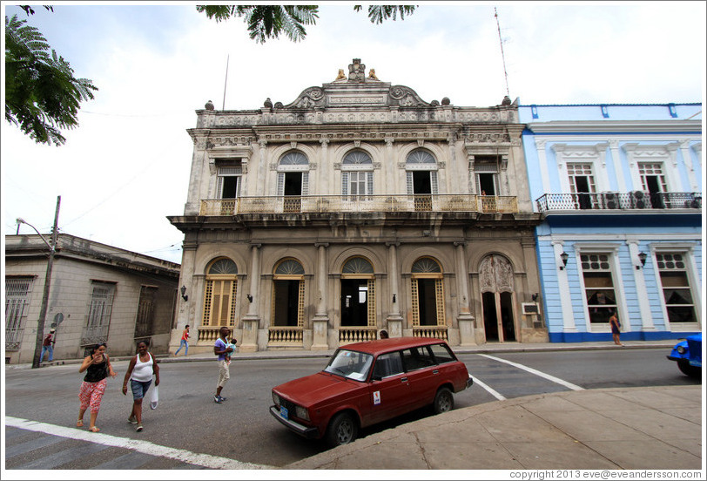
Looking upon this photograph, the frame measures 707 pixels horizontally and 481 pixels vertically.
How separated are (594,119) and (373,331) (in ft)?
56.8

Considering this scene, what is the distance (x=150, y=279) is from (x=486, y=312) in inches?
835

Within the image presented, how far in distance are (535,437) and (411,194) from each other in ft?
44.5

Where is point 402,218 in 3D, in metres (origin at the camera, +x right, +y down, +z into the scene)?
(2.50, -1.13, 16.39)

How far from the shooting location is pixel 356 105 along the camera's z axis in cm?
1877

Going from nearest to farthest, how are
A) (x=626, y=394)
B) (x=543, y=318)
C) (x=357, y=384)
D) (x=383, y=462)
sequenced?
(x=383, y=462)
(x=357, y=384)
(x=626, y=394)
(x=543, y=318)

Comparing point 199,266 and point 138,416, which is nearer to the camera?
point 138,416

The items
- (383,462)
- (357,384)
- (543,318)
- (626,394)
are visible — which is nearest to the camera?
(383,462)

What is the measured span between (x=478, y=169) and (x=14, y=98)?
60.8 ft

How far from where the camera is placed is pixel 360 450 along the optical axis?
4074mm

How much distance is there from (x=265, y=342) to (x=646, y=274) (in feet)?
63.6

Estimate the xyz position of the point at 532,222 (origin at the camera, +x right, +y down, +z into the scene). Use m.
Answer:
(9.38, -0.94, 16.88)

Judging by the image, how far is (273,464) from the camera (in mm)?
4434

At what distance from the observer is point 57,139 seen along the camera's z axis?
3654 millimetres

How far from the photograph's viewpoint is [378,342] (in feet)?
22.4

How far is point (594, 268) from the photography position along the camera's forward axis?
16641 mm

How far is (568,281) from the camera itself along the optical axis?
16.3 metres

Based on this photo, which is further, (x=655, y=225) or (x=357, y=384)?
(x=655, y=225)

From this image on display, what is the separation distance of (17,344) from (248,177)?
1373 cm

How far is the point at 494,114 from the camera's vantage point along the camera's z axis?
18.7 meters

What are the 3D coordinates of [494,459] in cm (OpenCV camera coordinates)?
(167, 259, 380)

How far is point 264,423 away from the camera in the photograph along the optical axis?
6059 mm

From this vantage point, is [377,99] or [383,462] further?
[377,99]
